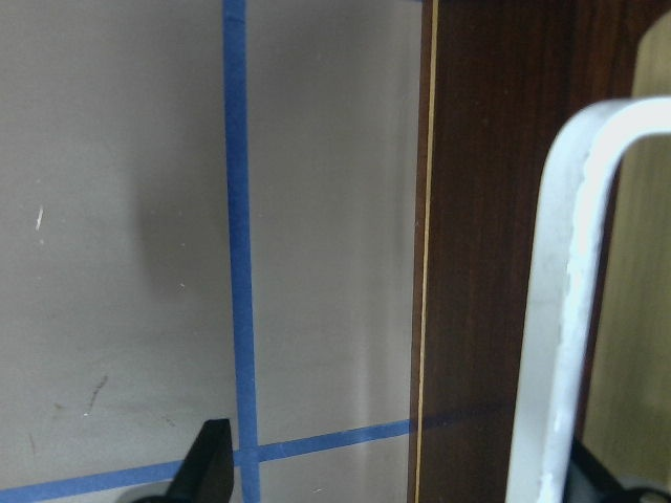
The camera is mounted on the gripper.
Q1. Tell me how far into the scene the point at column 74, row 333 sits, measured from the camera. [centimetres] Reply in plain English.
A1. The z-distance from the camera to the point at column 74, row 333 is 23.5 cm.

Q2. which one is more distant the point at column 626, row 104 or the point at column 269, row 140
Reply in plain English.
A2. Of the point at column 626, row 104 and the point at column 269, row 140, the one with the larger depth is the point at column 269, row 140.

Q3. Where along the depth axis is the point at column 133, row 89, counting from the camera in centimetres? Reply in plain English.
A3. Along the camera's viewing axis, the point at column 133, row 89 is 21.4 cm out.

Q4. From the camera's point of view, is the point at column 475, row 147 or the point at column 605, row 354 farther away? Reply in plain English.
A4. Between the point at column 605, row 354 and the point at column 475, row 147, the object deeper in the scene is the point at column 475, row 147.

